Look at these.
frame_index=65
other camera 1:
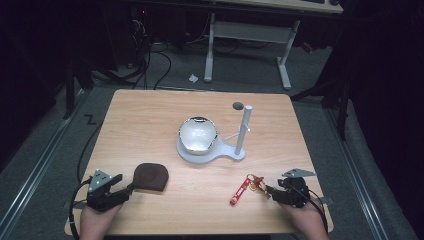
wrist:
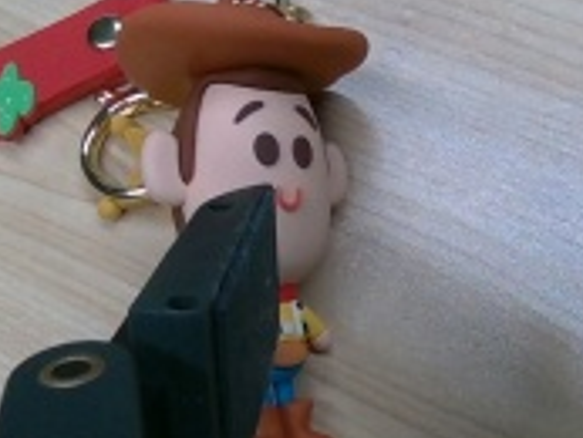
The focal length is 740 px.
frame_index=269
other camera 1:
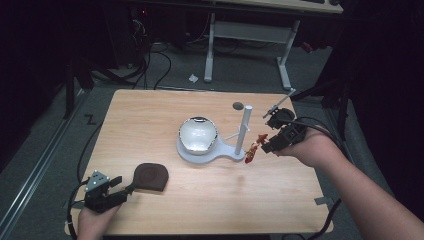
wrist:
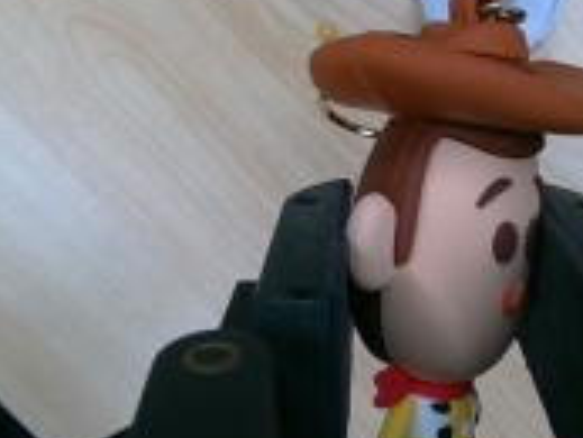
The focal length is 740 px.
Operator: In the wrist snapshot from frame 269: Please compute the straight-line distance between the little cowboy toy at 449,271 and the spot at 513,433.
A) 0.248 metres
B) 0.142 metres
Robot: A
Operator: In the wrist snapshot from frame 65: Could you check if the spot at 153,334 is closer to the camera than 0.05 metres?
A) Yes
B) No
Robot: B
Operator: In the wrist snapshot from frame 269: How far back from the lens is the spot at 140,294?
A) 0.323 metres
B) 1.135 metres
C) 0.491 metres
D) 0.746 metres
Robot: A
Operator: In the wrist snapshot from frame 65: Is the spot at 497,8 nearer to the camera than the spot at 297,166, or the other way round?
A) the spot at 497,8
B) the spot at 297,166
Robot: B
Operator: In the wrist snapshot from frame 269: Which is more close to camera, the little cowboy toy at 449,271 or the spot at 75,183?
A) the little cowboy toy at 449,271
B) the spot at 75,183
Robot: A
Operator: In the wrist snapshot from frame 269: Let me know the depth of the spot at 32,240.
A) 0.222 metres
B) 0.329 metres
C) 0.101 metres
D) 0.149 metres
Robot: B
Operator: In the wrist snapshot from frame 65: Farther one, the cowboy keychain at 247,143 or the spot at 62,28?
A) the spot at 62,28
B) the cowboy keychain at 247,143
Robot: A
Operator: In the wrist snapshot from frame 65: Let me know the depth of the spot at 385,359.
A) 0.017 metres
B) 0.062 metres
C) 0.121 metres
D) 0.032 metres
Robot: C
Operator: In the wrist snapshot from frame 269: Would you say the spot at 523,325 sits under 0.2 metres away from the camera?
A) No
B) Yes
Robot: B
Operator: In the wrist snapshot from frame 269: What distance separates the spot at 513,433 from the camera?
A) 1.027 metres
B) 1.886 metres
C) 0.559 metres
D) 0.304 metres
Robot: D
